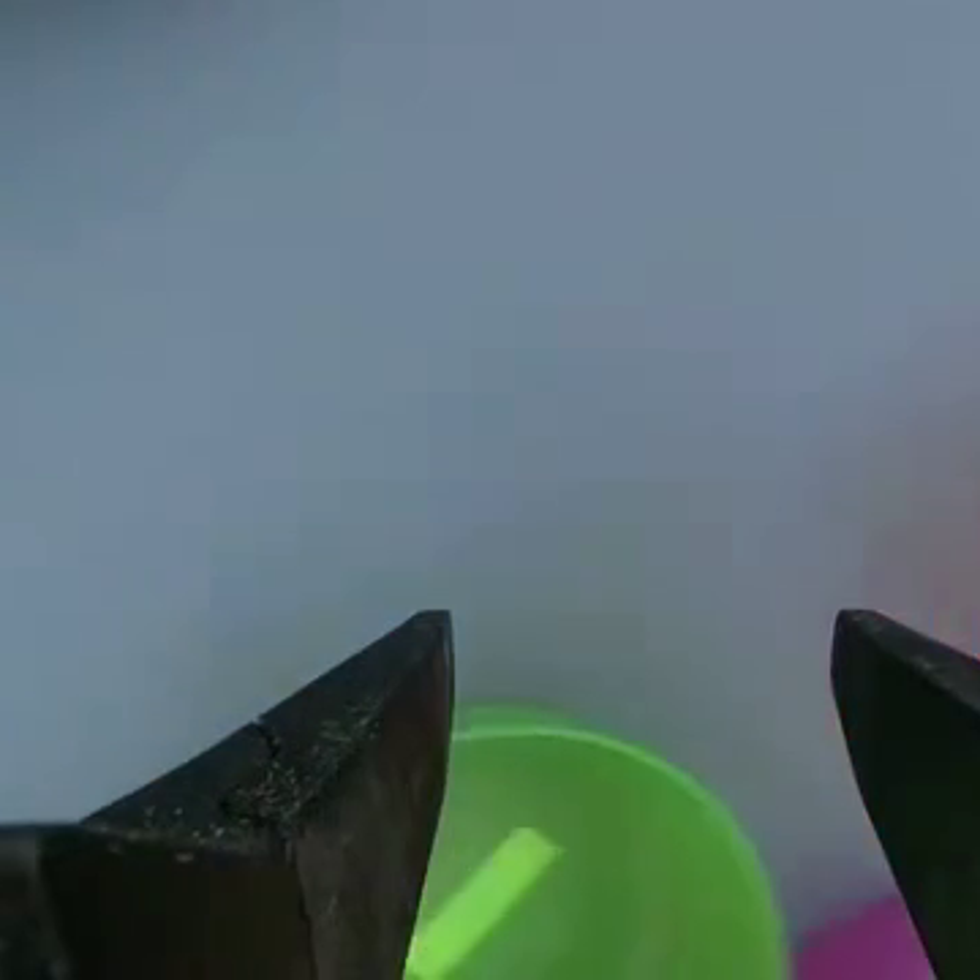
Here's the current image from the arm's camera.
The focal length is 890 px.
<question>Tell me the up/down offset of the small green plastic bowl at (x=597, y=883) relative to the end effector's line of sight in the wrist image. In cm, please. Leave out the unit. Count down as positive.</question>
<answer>11.0</answer>
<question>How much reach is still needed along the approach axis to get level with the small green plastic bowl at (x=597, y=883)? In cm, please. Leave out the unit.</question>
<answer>7.8</answer>
